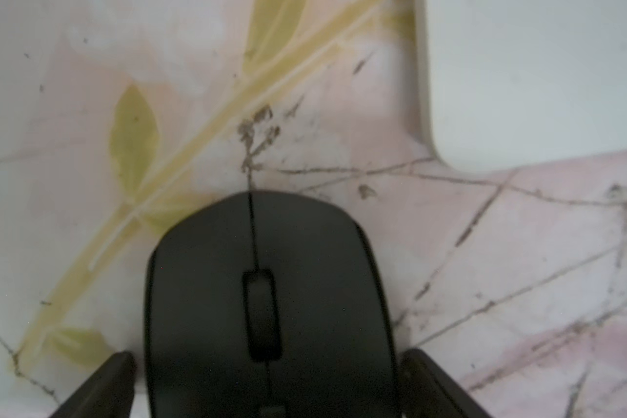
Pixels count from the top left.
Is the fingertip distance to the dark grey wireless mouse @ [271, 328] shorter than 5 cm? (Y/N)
Y.

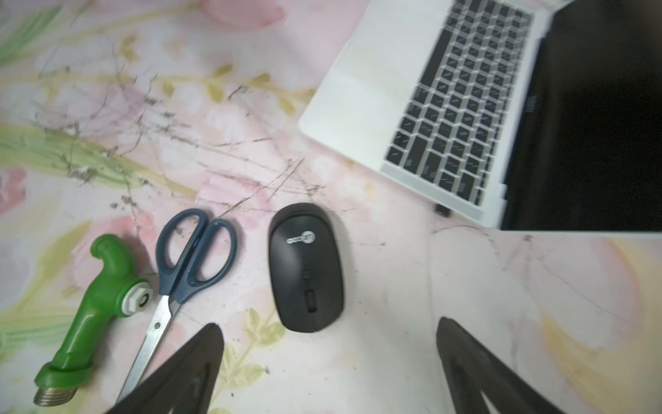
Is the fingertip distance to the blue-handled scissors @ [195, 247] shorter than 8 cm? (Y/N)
N.

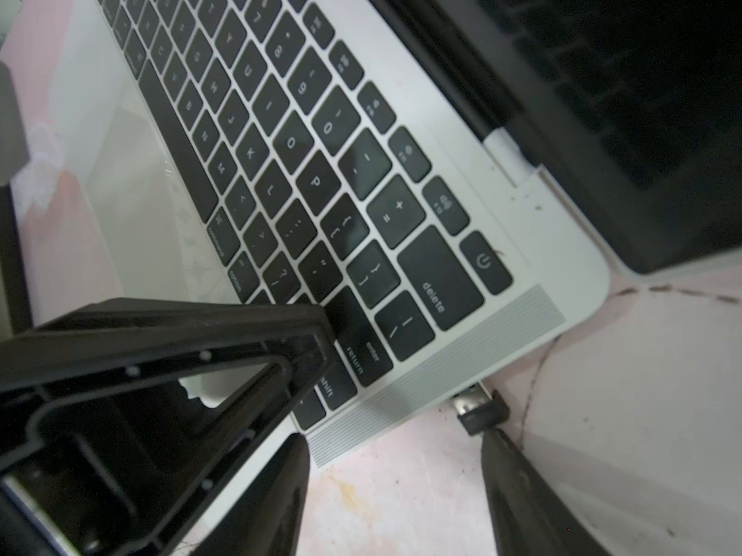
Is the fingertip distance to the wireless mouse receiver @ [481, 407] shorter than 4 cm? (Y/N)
Y.

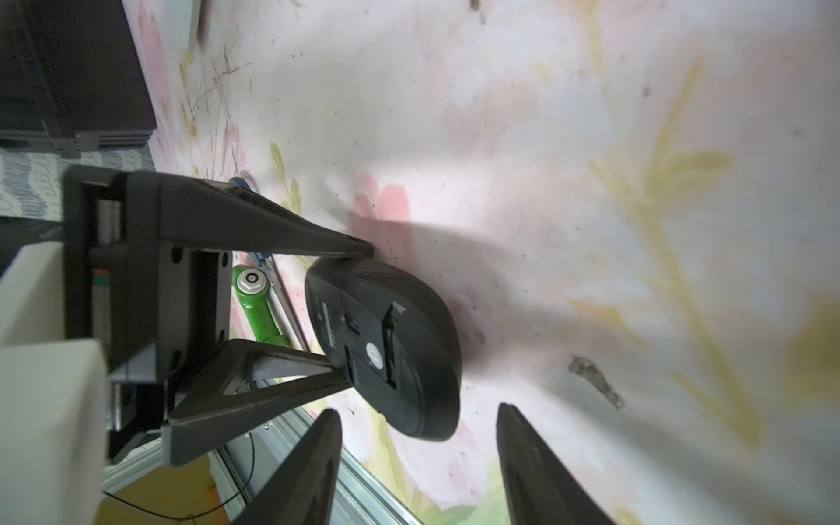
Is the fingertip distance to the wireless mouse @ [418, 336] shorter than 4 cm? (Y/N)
Y.

